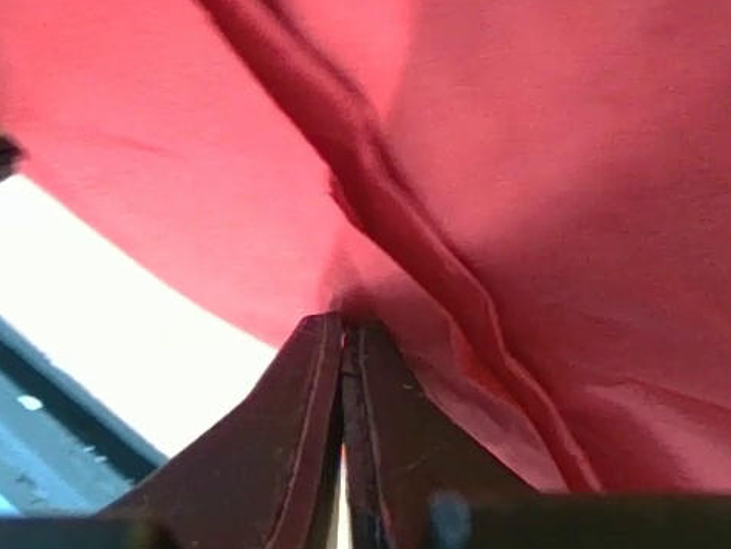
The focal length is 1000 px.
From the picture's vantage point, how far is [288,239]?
0.463 ft

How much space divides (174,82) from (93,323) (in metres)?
0.11

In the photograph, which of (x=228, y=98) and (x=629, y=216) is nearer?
(x=629, y=216)

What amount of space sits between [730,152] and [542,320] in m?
0.04

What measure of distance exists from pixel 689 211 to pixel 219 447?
2.04 inches

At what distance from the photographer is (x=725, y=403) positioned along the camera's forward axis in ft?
0.38

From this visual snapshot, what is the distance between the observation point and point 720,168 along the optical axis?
0.313 ft

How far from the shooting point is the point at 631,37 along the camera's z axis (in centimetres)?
9.2

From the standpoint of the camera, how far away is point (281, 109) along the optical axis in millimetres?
122

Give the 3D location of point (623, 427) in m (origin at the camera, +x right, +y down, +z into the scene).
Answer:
(0.033, 0.019, 0.130)

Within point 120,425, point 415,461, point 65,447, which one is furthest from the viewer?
point 65,447

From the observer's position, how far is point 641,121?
0.320ft

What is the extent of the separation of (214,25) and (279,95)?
0.45 inches

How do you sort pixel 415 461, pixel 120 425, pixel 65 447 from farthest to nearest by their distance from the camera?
pixel 65 447 → pixel 120 425 → pixel 415 461

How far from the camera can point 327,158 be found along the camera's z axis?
124 millimetres

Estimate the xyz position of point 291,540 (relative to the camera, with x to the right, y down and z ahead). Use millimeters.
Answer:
(-5, 19, 74)

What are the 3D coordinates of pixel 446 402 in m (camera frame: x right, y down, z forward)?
(0.011, 0.018, 0.142)

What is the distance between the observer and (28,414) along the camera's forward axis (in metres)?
0.32

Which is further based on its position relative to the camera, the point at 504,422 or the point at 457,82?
the point at 504,422

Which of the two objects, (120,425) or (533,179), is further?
(120,425)

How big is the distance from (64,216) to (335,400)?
0.346 ft

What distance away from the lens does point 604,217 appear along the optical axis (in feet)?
0.35

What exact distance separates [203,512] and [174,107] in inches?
2.76
